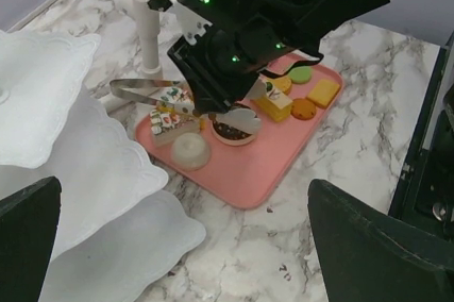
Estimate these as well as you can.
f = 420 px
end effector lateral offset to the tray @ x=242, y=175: 0.063 meters right.
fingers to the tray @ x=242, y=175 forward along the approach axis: 0.249 meters.
